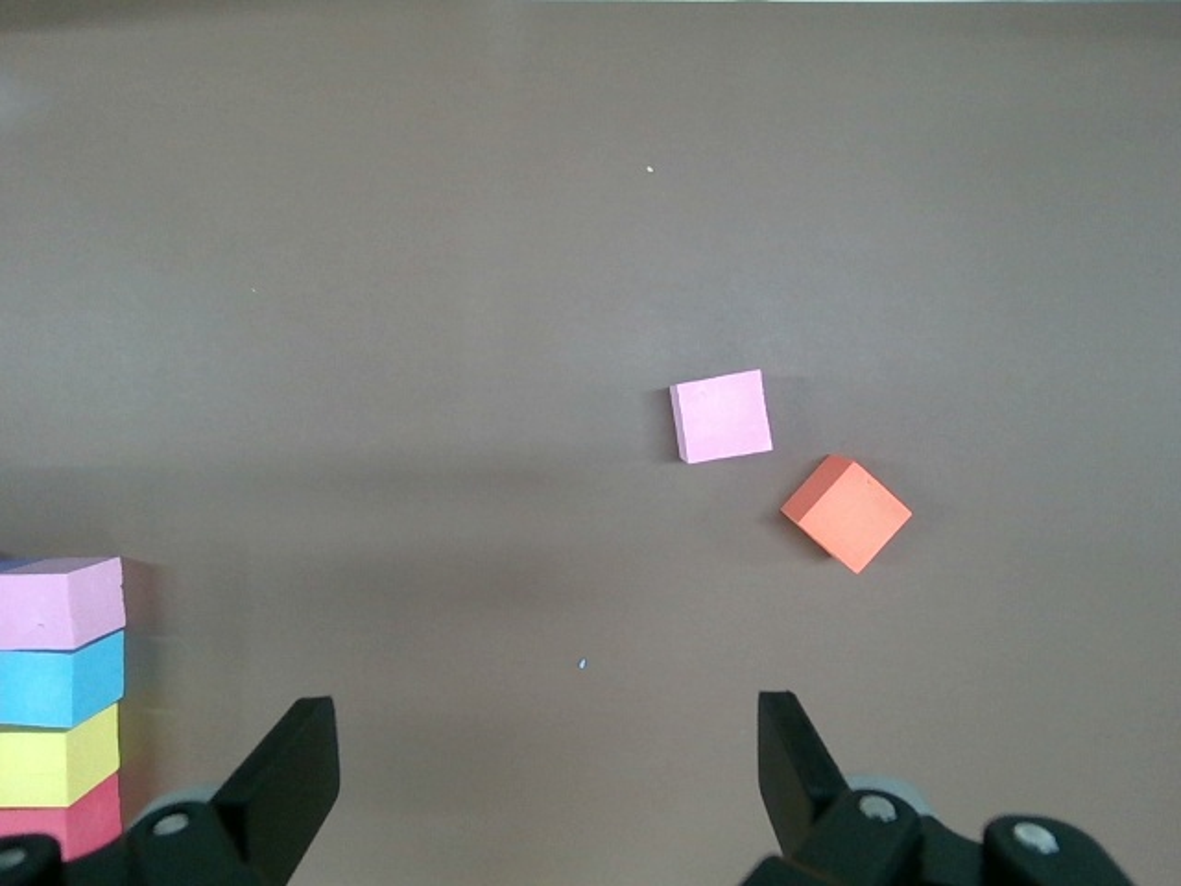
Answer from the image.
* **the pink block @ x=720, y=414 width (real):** 65 mm.
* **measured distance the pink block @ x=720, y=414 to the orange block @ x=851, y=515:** 123 mm.
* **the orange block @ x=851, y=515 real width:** 74 mm.
